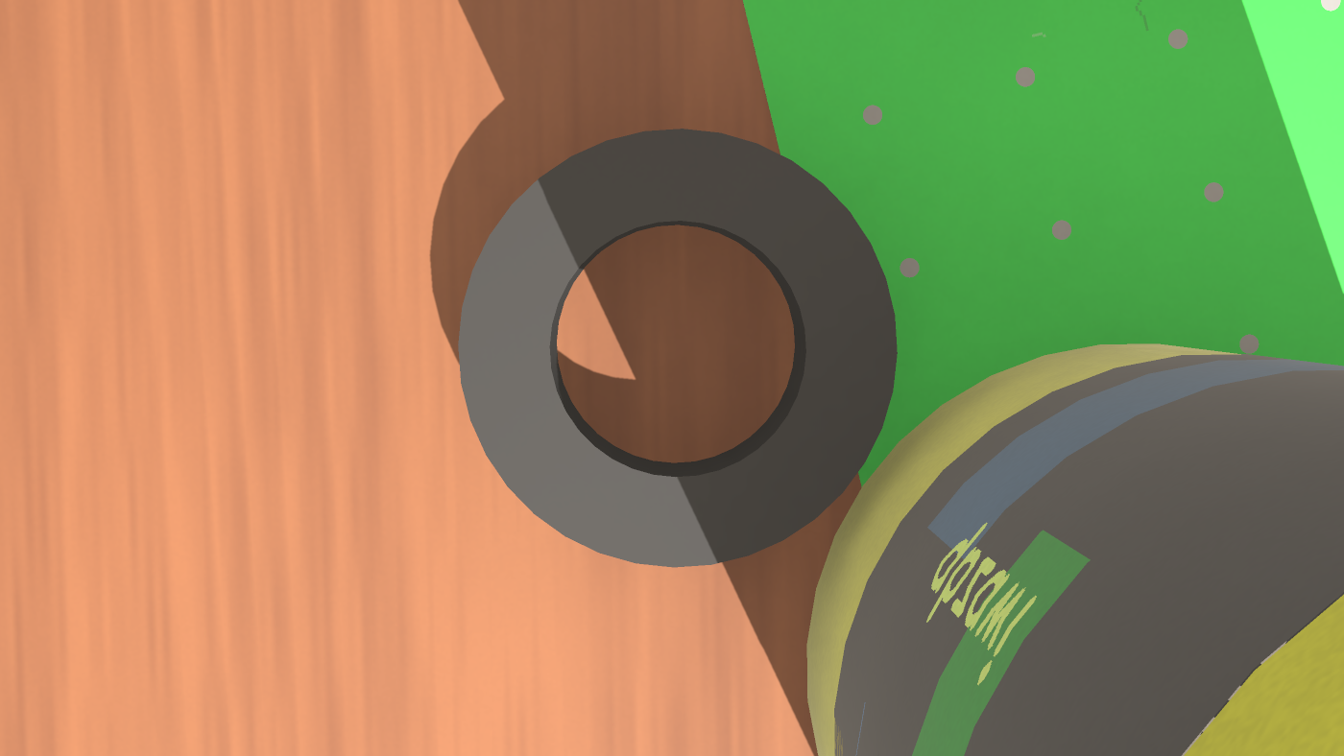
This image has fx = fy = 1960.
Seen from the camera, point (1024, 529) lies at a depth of 17.4 cm.
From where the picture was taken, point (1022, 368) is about 25.8 cm away.
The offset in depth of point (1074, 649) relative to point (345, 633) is -12.6 cm.
